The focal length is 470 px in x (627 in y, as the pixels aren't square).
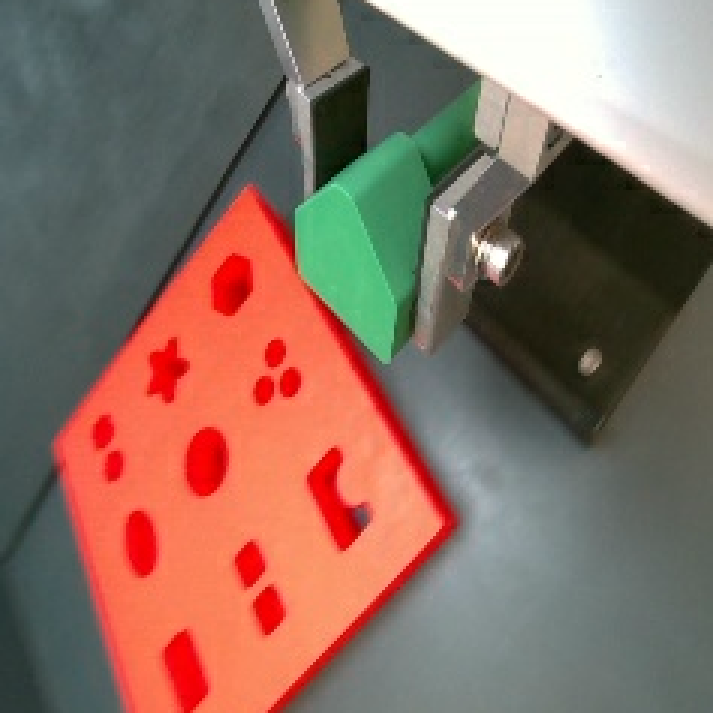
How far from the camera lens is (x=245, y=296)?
1.218 feet

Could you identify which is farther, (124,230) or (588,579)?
(124,230)

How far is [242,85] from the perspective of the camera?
1.316 feet

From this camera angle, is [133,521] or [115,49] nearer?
[133,521]

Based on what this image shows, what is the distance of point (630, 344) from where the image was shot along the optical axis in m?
0.27

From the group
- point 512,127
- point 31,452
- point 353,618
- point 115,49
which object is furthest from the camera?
point 31,452

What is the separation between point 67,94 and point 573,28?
421 mm

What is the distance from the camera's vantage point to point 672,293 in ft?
0.86

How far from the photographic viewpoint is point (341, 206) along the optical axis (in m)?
0.13

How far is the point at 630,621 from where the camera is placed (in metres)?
0.26

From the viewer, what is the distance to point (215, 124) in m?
0.40

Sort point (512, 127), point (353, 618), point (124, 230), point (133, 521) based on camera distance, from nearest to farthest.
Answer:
point (512, 127) < point (353, 618) < point (133, 521) < point (124, 230)

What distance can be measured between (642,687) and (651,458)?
91 millimetres

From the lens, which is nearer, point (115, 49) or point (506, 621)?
point (506, 621)

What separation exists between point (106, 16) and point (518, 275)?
346 mm

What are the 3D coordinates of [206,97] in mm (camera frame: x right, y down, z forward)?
(-127, -164, 397)

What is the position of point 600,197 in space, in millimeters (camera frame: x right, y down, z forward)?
(143, -70, 276)

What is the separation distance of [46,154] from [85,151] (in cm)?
2.9

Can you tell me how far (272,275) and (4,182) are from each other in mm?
241

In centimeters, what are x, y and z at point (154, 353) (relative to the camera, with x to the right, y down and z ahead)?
(-15.4, -0.2, 35.7)

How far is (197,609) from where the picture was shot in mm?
304

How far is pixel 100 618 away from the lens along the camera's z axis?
15.64 inches

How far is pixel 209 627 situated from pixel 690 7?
1.052 ft
